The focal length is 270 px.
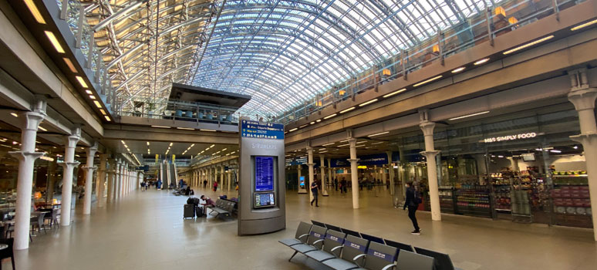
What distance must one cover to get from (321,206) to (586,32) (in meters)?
14.1

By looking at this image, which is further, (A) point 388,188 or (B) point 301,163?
(A) point 388,188

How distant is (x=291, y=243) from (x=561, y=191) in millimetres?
10282

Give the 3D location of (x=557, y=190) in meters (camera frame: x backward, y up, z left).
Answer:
(-9.96, -2.02, -9.47)

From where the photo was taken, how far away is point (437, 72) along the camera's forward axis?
9688mm

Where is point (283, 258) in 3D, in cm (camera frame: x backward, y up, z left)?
(-654, -296, 36)

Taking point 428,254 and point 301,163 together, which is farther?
point 301,163

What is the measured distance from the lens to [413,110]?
1223 centimetres

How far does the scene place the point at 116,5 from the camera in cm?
1803

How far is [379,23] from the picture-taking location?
2806cm

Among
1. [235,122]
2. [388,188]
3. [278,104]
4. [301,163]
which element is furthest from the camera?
[278,104]

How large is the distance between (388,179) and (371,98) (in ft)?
113

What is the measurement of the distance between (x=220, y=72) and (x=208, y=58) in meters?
7.33

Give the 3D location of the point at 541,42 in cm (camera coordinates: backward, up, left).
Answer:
(-750, 256, -668)

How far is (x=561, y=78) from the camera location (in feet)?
27.0

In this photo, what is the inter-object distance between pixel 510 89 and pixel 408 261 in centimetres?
849

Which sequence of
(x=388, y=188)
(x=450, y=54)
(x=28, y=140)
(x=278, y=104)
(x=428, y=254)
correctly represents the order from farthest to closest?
(x=278, y=104) → (x=388, y=188) → (x=450, y=54) → (x=28, y=140) → (x=428, y=254)

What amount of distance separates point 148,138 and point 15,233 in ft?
34.0

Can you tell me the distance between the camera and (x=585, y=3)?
6414mm

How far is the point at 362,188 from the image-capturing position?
40.2 m

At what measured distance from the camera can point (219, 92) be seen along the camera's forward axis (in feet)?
74.9

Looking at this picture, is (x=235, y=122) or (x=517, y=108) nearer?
(x=517, y=108)

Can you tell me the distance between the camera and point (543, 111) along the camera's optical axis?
10.7 metres
